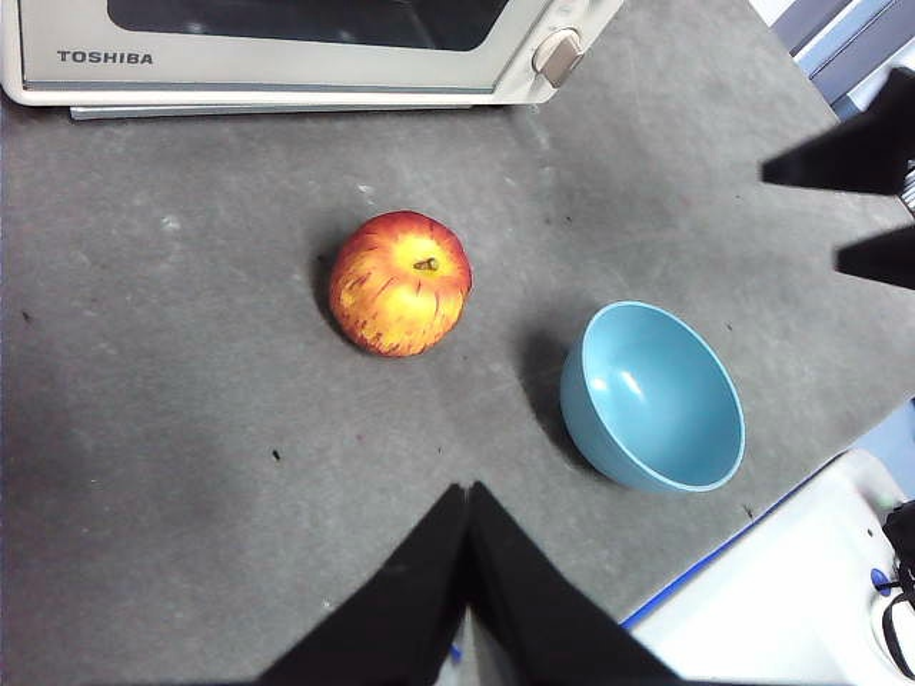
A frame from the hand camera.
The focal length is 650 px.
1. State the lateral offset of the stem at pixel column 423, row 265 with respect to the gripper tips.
Left 2.4 centimeters
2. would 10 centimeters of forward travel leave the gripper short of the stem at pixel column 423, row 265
Yes
